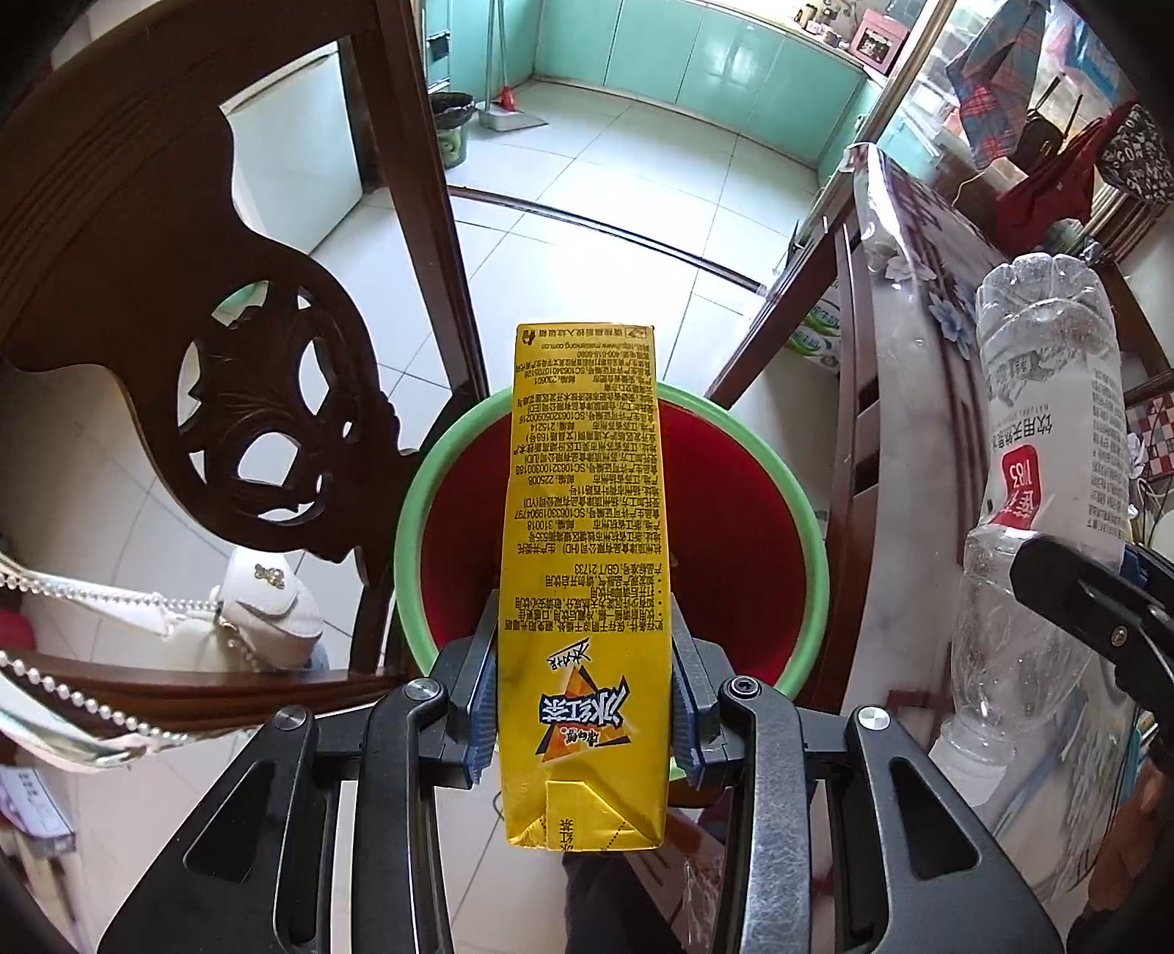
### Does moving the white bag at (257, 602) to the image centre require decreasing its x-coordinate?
No.

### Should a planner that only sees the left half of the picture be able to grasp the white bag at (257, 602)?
Yes.

